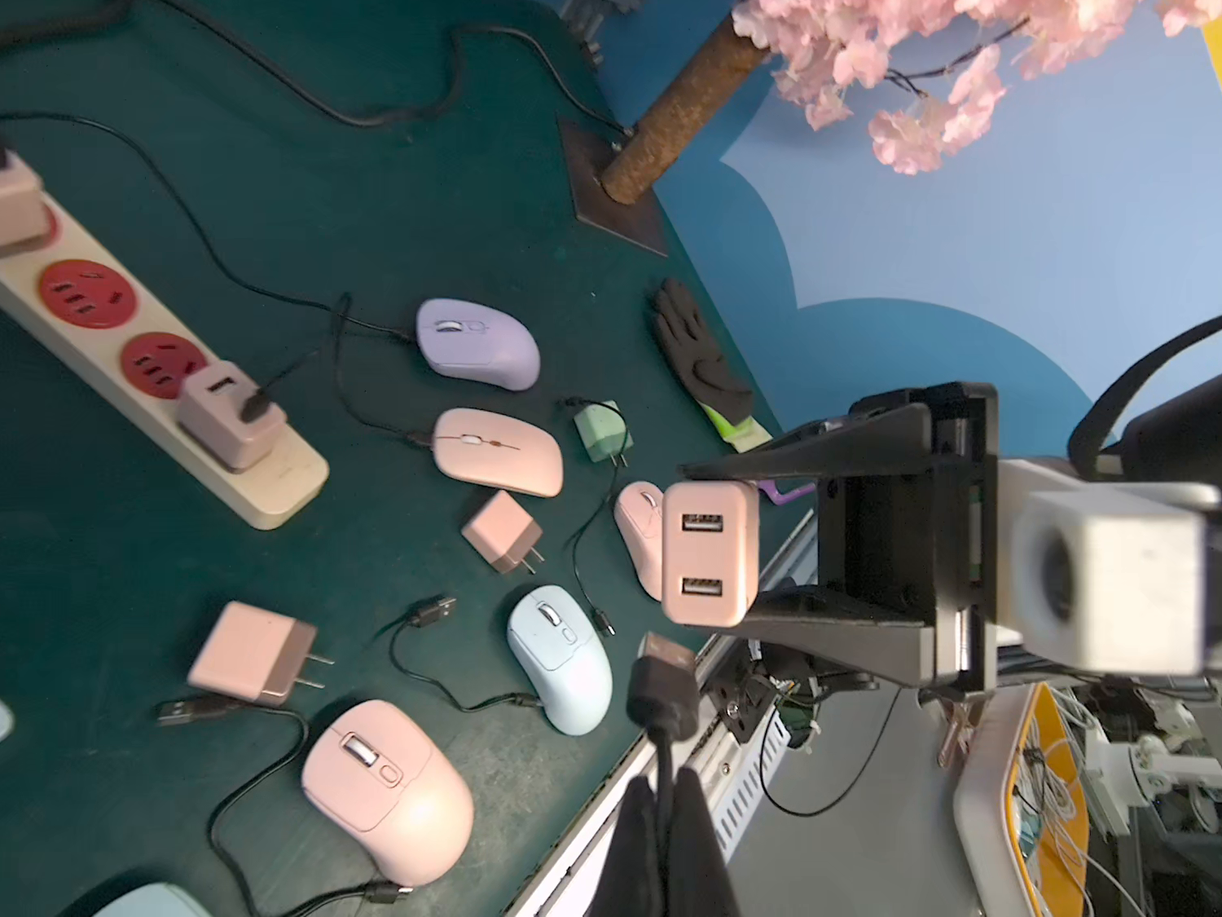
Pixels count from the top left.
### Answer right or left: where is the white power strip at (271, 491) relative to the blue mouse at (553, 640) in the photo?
left

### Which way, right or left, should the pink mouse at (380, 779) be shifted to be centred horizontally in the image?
right

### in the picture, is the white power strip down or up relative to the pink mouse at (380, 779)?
up

